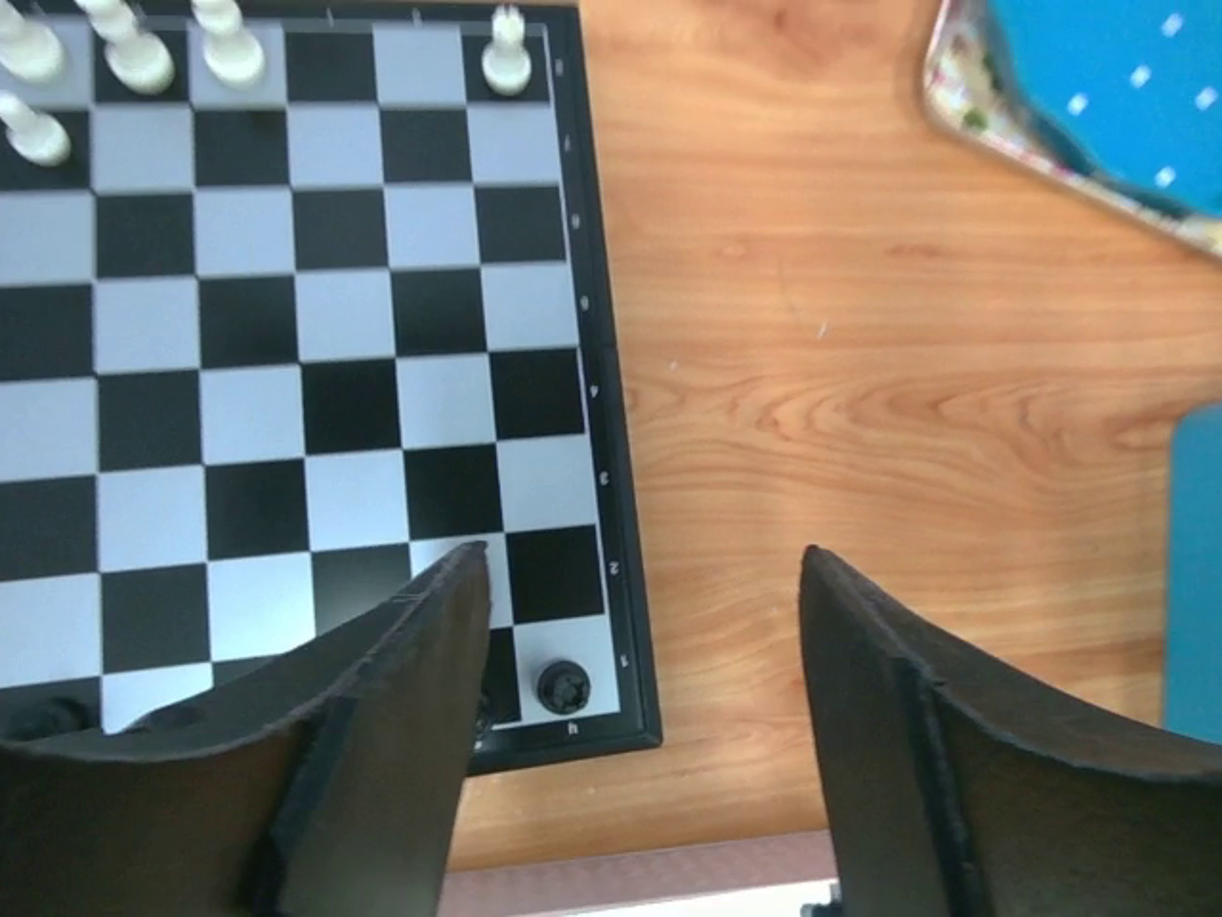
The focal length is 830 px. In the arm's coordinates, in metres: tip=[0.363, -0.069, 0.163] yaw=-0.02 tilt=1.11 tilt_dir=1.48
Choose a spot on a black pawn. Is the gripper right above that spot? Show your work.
Black pawn: pixel (566, 682)
Spot straight below the gripper: (581, 601)
Offset right in the picture ≈ -0.004 m
Offset up in the picture ≈ -0.026 m
Picture right, in the arm's axes = (cos(yaw), sin(yaw)) = (cos(-0.02), sin(-0.02)) = (1.000, -0.020)
Picture up, in the arm's axes = (-sin(yaw), cos(yaw)) = (0.020, 1.000)
Move = offset right · picture right + offset up · picture up = -0.004 · (1.000, -0.020) + (-0.026) · (0.020, 1.000) = (-0.005, -0.026) m
Goal = tip + move = (0.363, -0.069) + (-0.005, -0.026) = (0.358, -0.095) m
Distance to move = √((-0.005)² + (-0.026)²) = 0.026 m
Lined up (within 0.02 m)? 0.026 ≥ 0.02, so no
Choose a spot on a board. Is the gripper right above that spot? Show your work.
Board: pixel (222, 352)
Spot straight below the gripper: (581, 601)
Offset right in the picture ≈ -0.124 m
Offset up in the picture ≈ 0.080 m
Picture right, in the arm's axes = (cos(yaw), sin(yaw)) = (cos(-0.02), sin(-0.02)) = (1.000, -0.020)
Picture up, in the arm's axes = (-sin(yaw), cos(yaw)) = (0.020, 1.000)
Move = offset right · picture right + offset up · picture up = -0.124 · (1.000, -0.020) + 0.080 · (0.020, 1.000) = (-0.122, 0.082) m
Goal = tip + move = (0.363, -0.069) + (-0.122, 0.082) = (0.241, 0.013) m
Distance to move = √((-0.122)² + 0.082²) = 0.147 m
Lined up (within 0.02 m)? 0.147 ≥ 0.02, so no
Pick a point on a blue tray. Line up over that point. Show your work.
Blue tray: pixel (1200, 100)
Spot straight below the gripper: (581, 601)
Offset right in the picture ≈ 0.274 m
Offset up in the picture ≈ 0.233 m
Picture right, in the arm's axes = (cos(yaw), sin(yaw)) = (cos(-0.02), sin(-0.02)) = (1.000, -0.020)
Picture up, in the arm's axes = (-sin(yaw), cos(yaw)) = (0.020, 1.000)
Move = offset right · picture right + offset up · picture up = 0.274 · (1.000, -0.020) + 0.233 · (0.020, 1.000) = (0.279, 0.228) m
Goal = tip + move = (0.363, -0.069) + (0.279, 0.228) = (0.642, 0.159) m
Distance to move = √(0.279² + 0.228²) = 0.360 m
Lined up already (within 0.02 m)? 0.360 ≥ 0.02, so no
